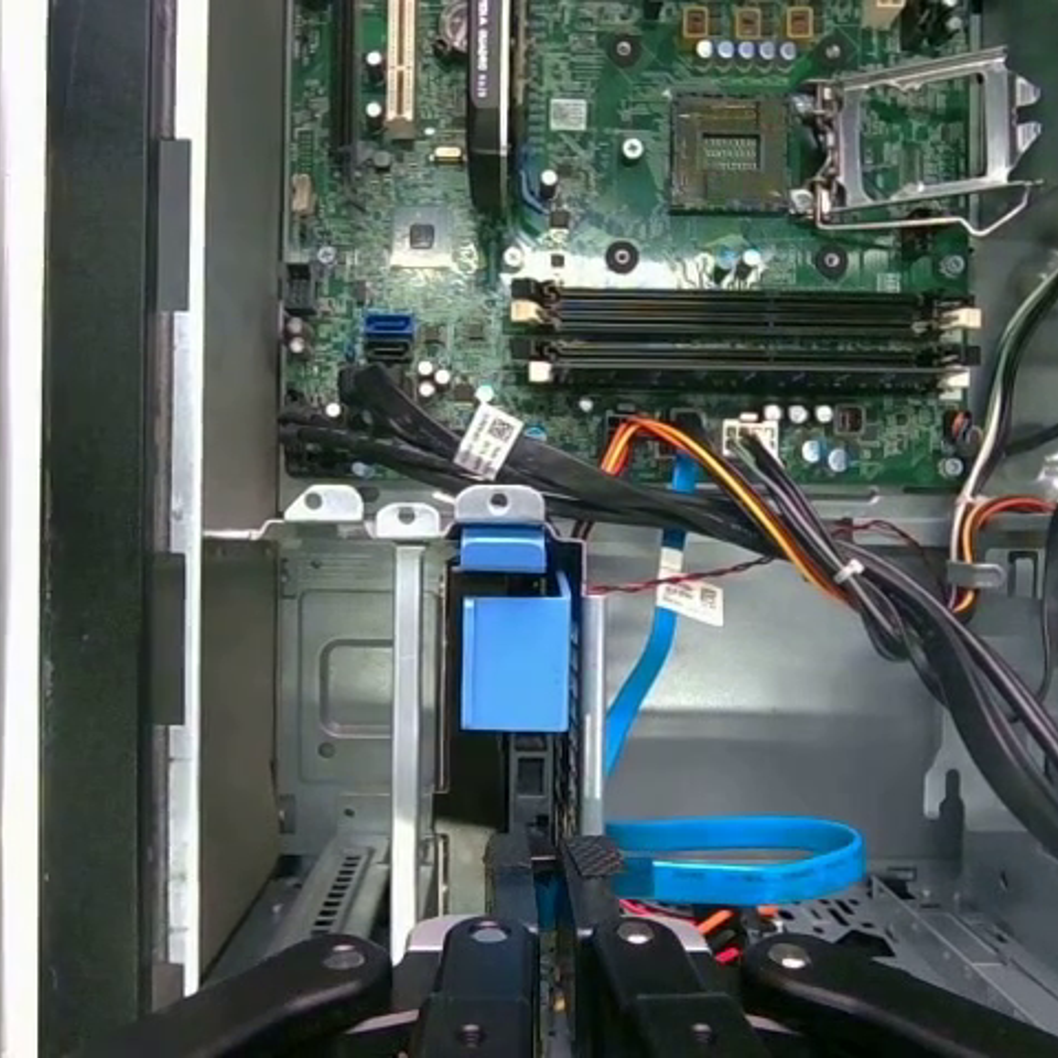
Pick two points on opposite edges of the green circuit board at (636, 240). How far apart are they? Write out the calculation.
True span ≈ 24.4 cm
Edges: (287, 235), (968, 245)
Apparent span = √((968 − 287)² + (245 − 235)²) = 681 px
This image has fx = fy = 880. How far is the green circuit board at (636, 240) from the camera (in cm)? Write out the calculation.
Distance from the camera = focal length × true span / apparent span = 880 × 24.4 / 681 = 31.5 cm
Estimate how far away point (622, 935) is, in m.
0.11
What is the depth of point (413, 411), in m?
0.25
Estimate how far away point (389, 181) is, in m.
0.31
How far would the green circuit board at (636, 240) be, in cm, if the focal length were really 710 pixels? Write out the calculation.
Distance from the camera = focal length × true span / apparent span = 710 × 24.4 / 681 = 25.4 cm
